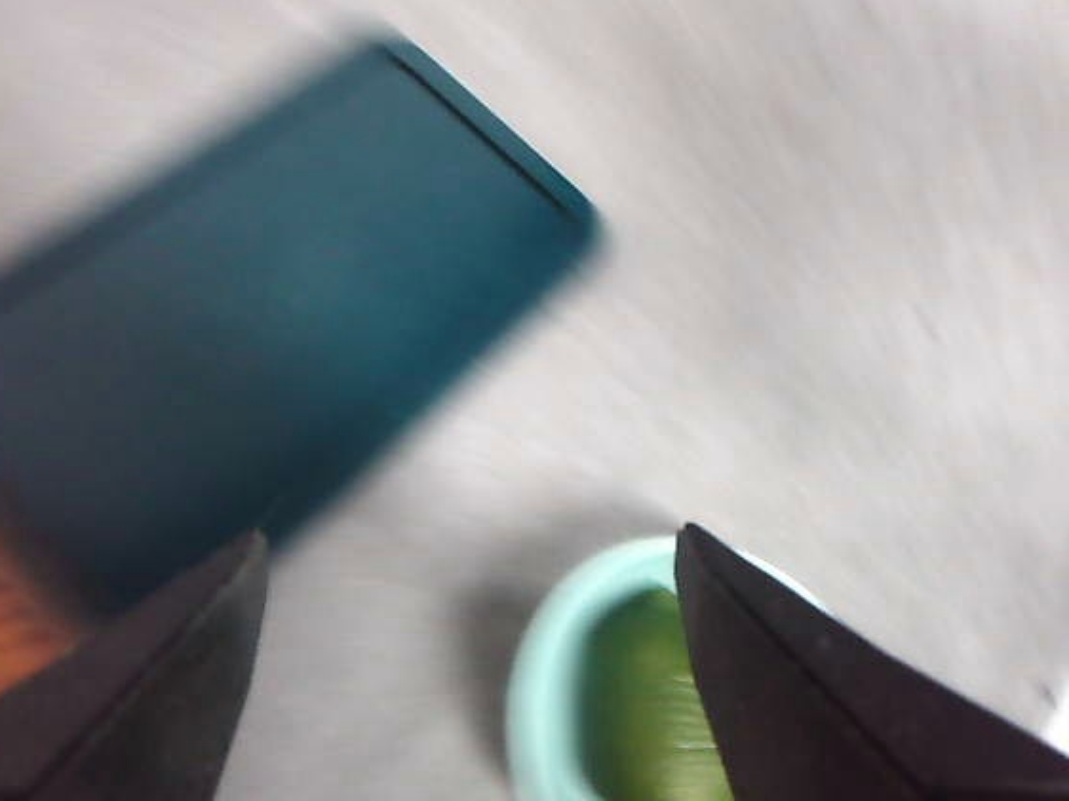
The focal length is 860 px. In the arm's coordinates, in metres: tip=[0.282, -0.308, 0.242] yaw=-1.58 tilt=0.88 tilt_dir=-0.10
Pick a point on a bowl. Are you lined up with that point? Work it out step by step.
Bowl: pixel (537, 687)
Where the gripper would land if it went straight down: (414, 724)
Error right in the image ≈ 0.045 m
Error up in the image ≈ 0.011 m
Image right, in the arm's axes = (cos(yaw), sin(yaw)) = (cos(-1.58), sin(-1.58)) = (-0.009, -1.000)
Image up, in the arm's axes = (-sin(yaw), cos(yaw)) = (1.000, -0.009)
Move = error right * image right + error up * image up = 0.045 * (-0.009, -1.000) + 0.011 * (1.000, -0.009) = (0.011, -0.045) m
Goal = tip + move = (0.282, -0.308) + (0.011, -0.045) = (0.293, -0.353) m
Length of the move = sqrt(0.011^2 + (-0.045)^2) = 0.046 m
Lined up (within 0.02 m)? 0.046 >= 0.02, so no
